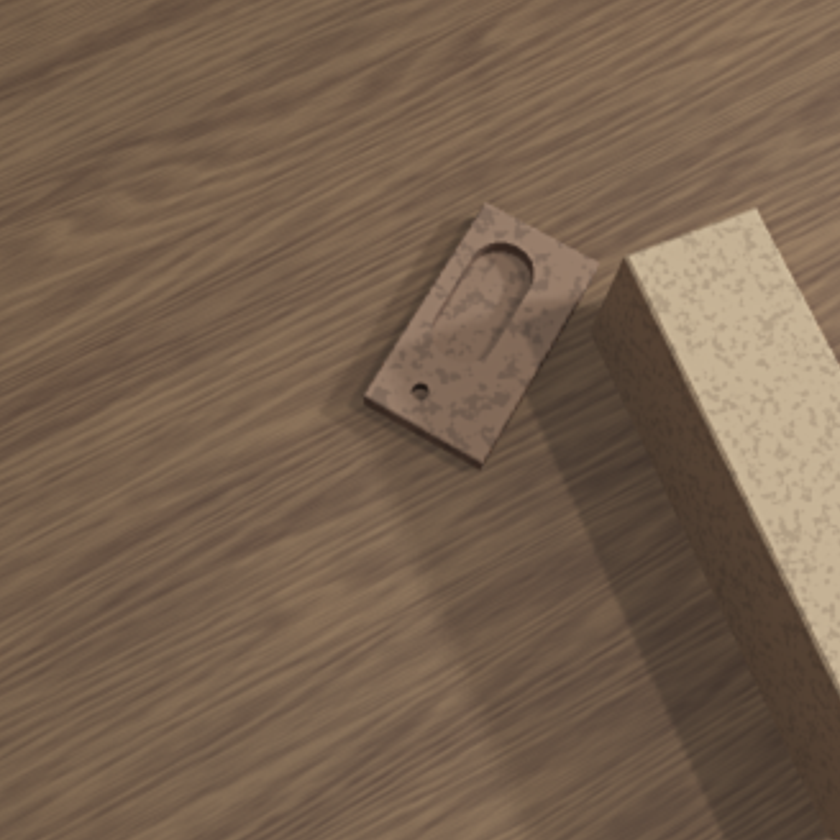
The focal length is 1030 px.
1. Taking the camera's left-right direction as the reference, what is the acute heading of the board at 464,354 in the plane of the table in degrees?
60
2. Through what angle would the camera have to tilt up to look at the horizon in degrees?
74
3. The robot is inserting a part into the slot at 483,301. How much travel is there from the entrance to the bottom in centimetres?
0.6
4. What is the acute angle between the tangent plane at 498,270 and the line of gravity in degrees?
90
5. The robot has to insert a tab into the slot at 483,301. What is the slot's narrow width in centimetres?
1.8
